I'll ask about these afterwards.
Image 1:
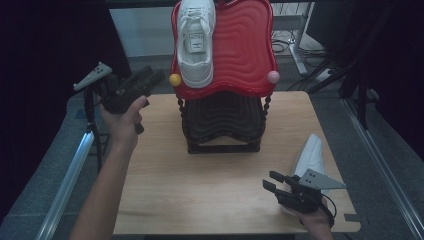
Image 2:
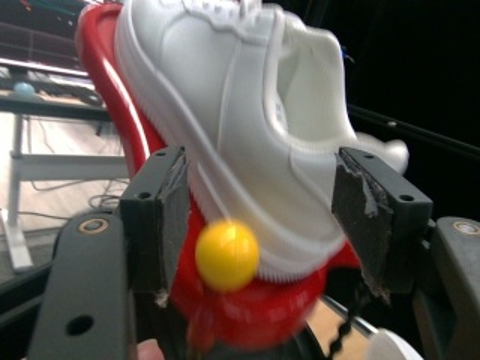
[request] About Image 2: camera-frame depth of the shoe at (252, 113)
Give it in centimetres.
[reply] Approximately 17.5 centimeters.
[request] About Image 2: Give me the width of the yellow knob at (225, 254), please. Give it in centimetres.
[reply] Approximately 3.1 centimeters.
